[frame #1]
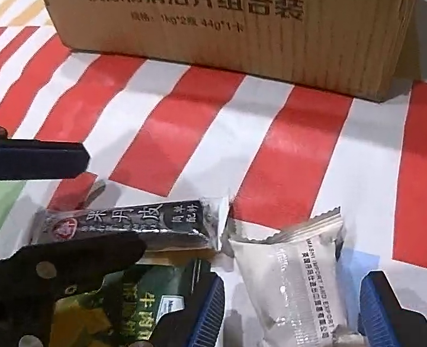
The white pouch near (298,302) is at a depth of 11.2 cm.
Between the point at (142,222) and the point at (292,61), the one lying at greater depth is the point at (292,61).
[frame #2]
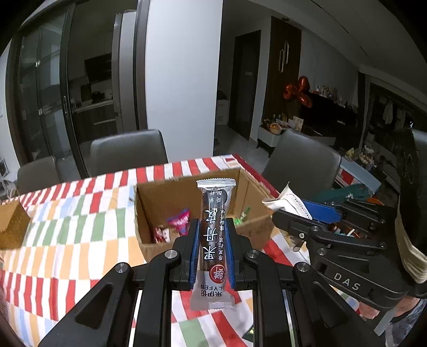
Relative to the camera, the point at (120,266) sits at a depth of 6.4 cm.
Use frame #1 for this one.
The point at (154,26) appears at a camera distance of 20.0 cm.
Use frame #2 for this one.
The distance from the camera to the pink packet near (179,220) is 35.2 cm.
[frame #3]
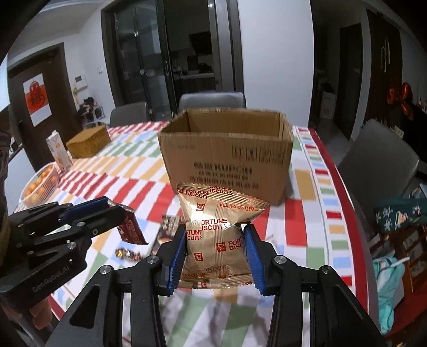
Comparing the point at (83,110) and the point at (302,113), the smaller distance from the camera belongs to the point at (302,113).
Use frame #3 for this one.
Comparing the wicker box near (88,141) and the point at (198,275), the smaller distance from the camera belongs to the point at (198,275).
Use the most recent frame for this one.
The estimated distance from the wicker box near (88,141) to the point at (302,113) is 152.7 cm.
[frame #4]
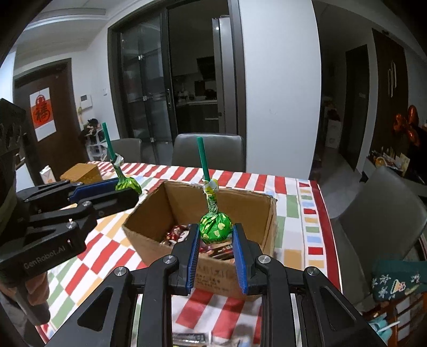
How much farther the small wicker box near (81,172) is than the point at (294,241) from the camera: 23.5 cm.
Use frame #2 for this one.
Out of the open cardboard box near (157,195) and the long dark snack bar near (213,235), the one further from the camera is the open cardboard box.
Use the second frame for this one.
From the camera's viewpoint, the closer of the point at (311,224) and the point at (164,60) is the point at (311,224).
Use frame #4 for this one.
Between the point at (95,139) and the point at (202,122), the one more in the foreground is the point at (95,139).
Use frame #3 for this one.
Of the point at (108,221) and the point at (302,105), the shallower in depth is the point at (108,221).
